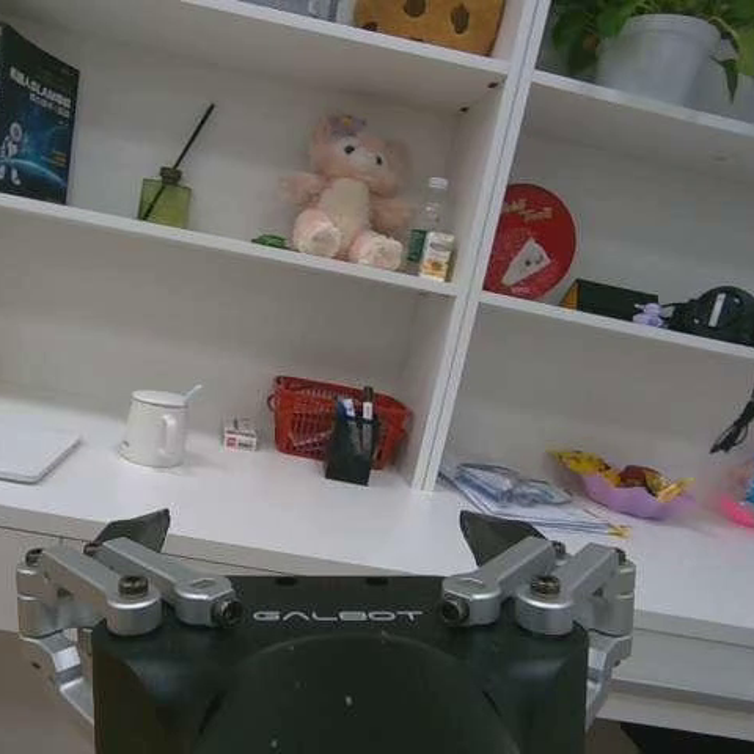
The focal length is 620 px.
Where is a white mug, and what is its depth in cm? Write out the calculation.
Location: (156, 426)
Endpoints: (127, 416), (185, 428)
Apparent span = √((185 - 127)² + (428 - 416)²) = 59 px
Physical span ≈ 8.5 cm
Depth = focal length × physical span / apparent span = 620 × 8.5 / 59 = 89.3 cm
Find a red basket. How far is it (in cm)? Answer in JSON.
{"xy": [303, 421], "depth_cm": 107.4}
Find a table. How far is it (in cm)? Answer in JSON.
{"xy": [263, 494], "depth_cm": 86.7}
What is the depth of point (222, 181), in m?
1.165
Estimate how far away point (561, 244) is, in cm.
114.1
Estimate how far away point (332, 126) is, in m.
1.102
